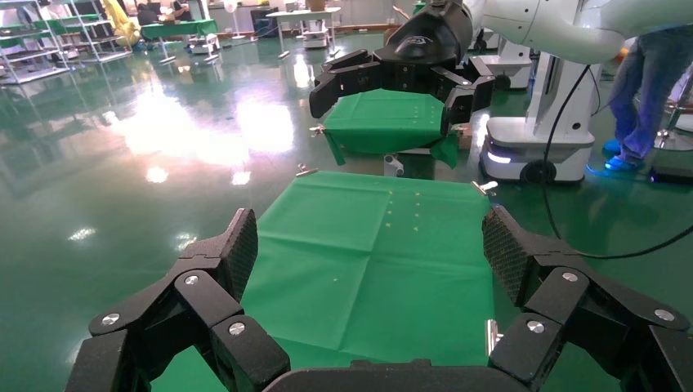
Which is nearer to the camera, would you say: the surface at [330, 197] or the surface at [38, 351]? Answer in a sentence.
The surface at [330, 197] is closer.
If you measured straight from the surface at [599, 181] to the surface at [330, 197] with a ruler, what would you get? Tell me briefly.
About 205 centimeters apart.
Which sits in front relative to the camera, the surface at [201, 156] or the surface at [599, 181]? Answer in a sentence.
Pretty sure it's the surface at [599, 181].
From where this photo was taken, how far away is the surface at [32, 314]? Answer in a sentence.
It's roughly 162 centimeters from the lens.
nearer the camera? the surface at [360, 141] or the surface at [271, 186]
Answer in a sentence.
That would be the surface at [360, 141].
